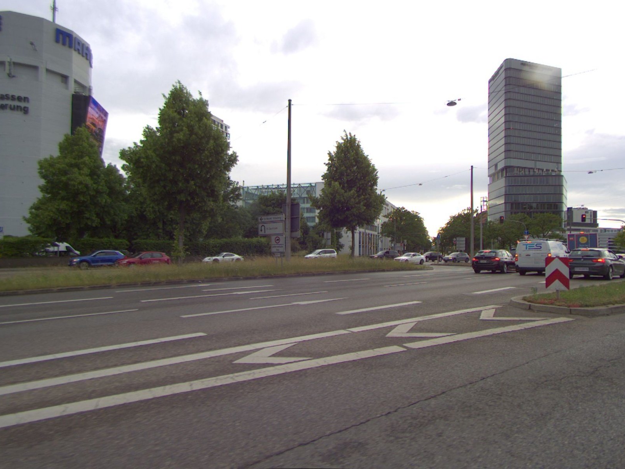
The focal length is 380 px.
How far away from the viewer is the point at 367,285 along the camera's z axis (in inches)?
529

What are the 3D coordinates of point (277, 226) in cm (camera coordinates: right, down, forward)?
(-208, -49, 2278)

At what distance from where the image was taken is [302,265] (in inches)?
908

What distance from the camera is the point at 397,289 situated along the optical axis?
12.0m

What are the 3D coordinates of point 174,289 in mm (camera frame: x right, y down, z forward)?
(-4662, 1767, 12893)

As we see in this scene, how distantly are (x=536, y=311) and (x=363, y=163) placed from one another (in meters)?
22.2

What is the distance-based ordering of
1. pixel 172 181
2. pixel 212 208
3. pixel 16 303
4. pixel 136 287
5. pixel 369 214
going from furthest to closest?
pixel 369 214 > pixel 212 208 > pixel 172 181 > pixel 136 287 > pixel 16 303

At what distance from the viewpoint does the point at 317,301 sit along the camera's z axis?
9.46 m

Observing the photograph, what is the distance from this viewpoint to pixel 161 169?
1906 centimetres

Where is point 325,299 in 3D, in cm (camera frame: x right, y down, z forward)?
(33, 159, 984)

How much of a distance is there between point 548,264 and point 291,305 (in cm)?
632

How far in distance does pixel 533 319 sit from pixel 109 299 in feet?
32.9

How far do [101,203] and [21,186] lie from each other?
91.7ft

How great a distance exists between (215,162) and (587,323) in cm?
1740

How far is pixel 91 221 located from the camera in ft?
118

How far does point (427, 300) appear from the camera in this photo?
9.43 meters

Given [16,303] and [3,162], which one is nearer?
[16,303]

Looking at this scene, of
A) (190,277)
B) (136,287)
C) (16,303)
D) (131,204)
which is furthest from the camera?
(131,204)

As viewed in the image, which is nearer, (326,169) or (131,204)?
(326,169)

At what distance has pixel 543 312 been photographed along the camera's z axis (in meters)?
7.80

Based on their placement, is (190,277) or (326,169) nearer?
(190,277)

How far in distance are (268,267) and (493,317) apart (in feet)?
50.7

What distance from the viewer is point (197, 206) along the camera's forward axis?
21.3 meters
